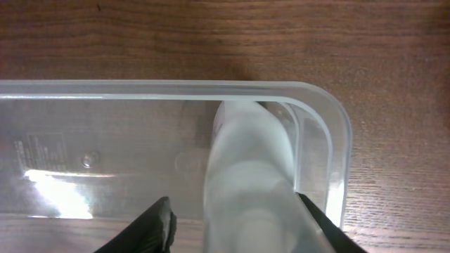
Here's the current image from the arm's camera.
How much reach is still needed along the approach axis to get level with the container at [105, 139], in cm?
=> Something like 9.2 cm.
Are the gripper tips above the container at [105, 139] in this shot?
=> No.
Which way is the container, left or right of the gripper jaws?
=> Easy: left.
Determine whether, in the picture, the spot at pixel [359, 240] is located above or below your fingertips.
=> The spot at pixel [359, 240] appears below the fingertips in the picture.
